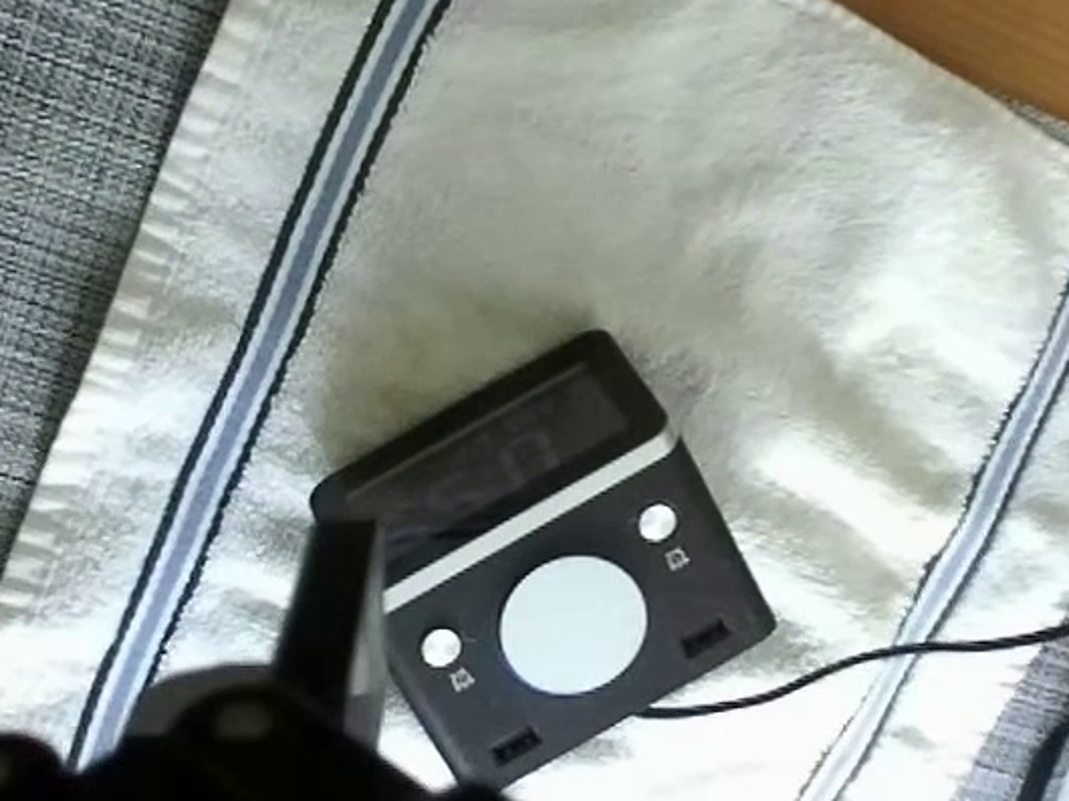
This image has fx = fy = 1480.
Q1. Roughly how far is the display near (503, 454) from the big round button near (575, 624) in the actual scene? A rough figure will do. Reply in plain English.
A1. Going straight from the display to the big round button covers 0.05 meters.

Q2. Grasp planning: width of the big round button? A rough figure will do. Reply in plain English.
A2. To fit around the big round button, the fingers should spread 0.04 meters.

